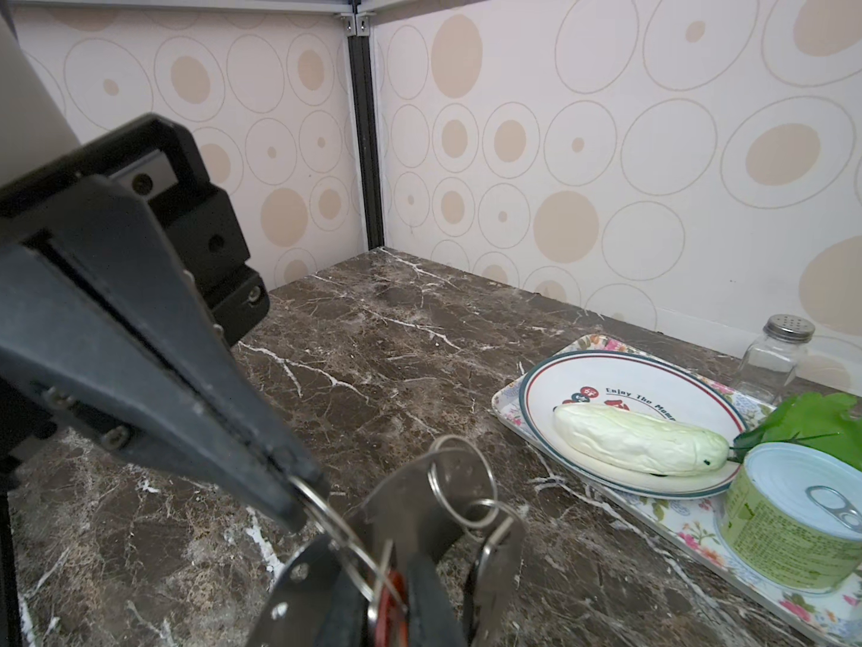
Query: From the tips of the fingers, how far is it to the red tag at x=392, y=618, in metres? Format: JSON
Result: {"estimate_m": 0.018}
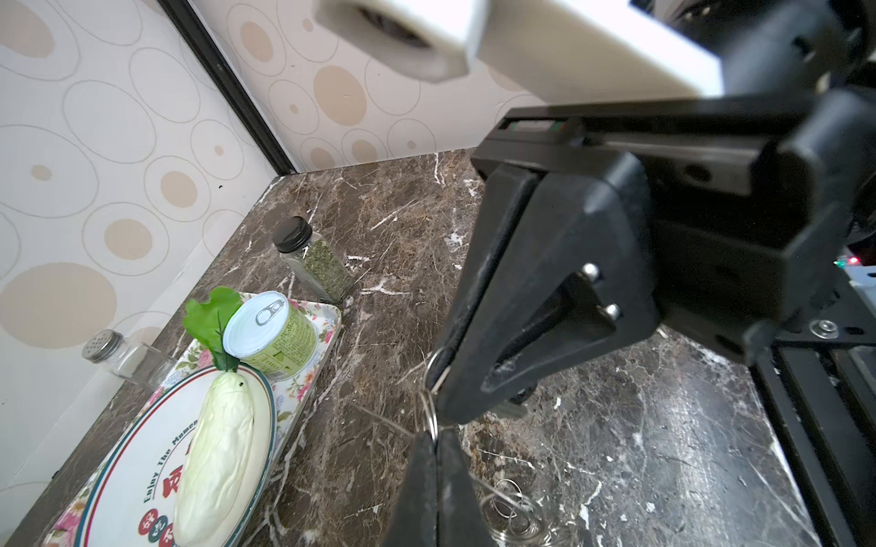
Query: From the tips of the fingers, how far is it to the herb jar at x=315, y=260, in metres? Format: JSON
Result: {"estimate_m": 0.302}
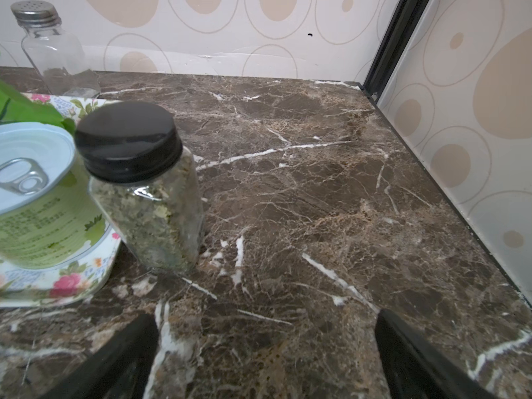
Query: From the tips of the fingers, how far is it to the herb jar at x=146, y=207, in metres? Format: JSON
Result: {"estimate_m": 0.077}
